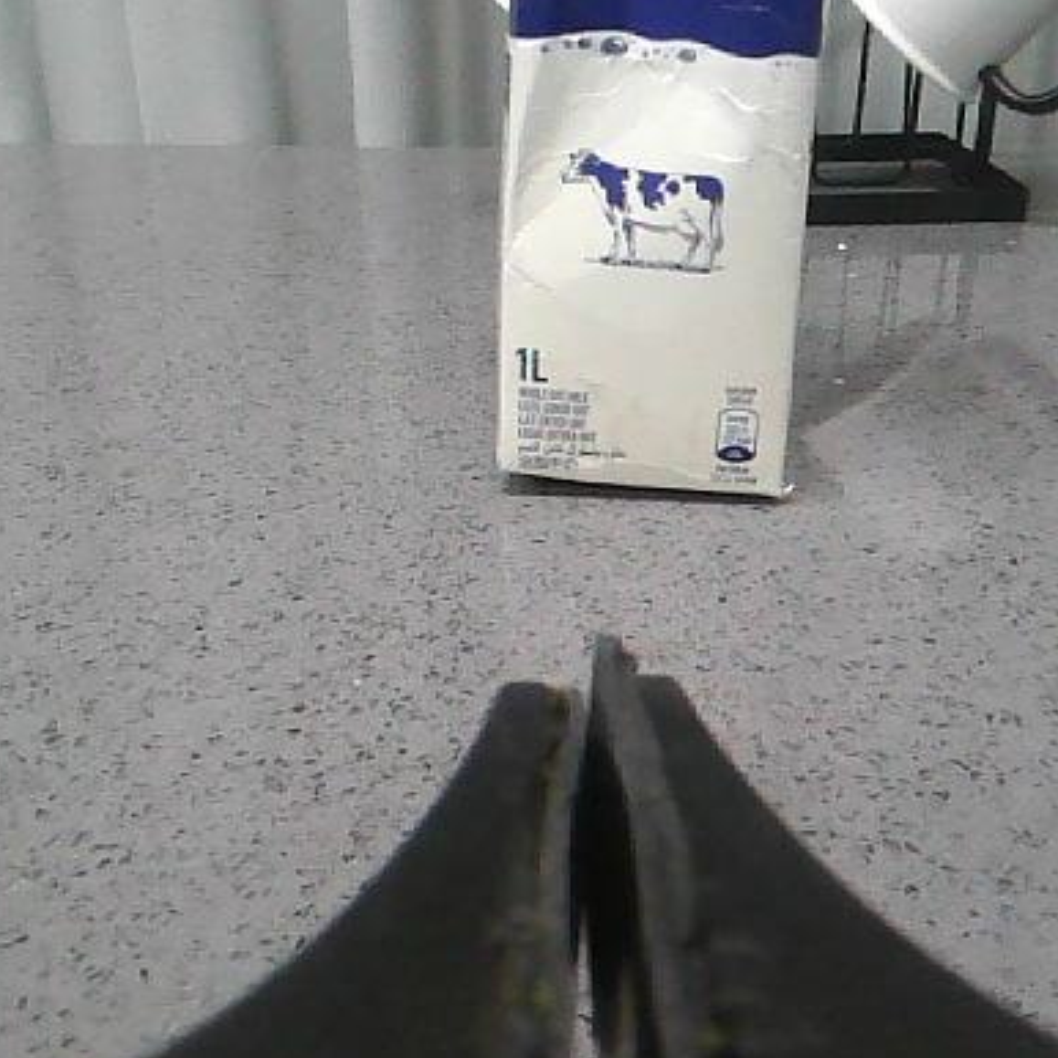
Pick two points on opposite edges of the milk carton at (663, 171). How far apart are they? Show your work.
Physical size ≈ 7.1 cm
Edges: (505, 160), (806, 181)
Apparent size = √((806 - 505)² + (181 - 160)²) = 302 px
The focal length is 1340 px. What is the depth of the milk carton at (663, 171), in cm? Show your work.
Depth = focal length × physical size / apparent size = 1340 × 7.1 / 302 = 31.5 cm
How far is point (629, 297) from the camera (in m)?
0.327
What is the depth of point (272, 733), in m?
0.261
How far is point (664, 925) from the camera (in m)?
0.078
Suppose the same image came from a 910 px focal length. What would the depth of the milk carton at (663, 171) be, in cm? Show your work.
Depth = focal length × physical size / apparent size = 910 × 7.1 / 302 = 21.4 cm
